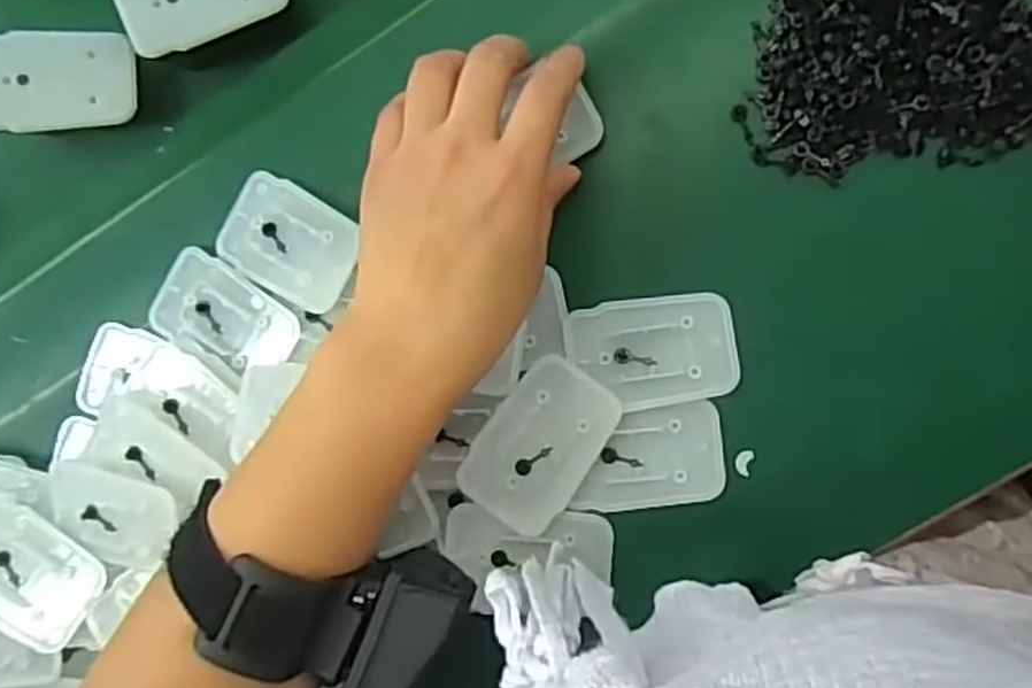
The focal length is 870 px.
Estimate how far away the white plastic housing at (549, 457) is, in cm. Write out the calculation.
Endpoints: (591, 376), (490, 514)
Actual size ≈ 7.1 cm
Apparent size = √((591 - 490)² + (514 - 376)²) = 171 px
Depth = focal length · actual size / apparent size = 870 · 7.1 / 171 = 36.1 cm
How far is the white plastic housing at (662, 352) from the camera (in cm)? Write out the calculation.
Endpoints: (566, 356), (735, 331)
Actual size ≈ 7.1 cm
Apparent size = √((735 - 566)² + (356 - 331)²) = 171 px
Depth = focal length · actual size / apparent size = 870 · 7.1 / 171 = 36.1 cm
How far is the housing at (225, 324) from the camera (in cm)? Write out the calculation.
Endpoints: (165, 277), (289, 358)
Actual size ≈ 6.6 cm
Apparent size = √((289 - 165)² + (358 - 277)²) = 148 px
Depth = focal length · actual size / apparent size = 870 · 6.6 / 148 = 38.8 cm
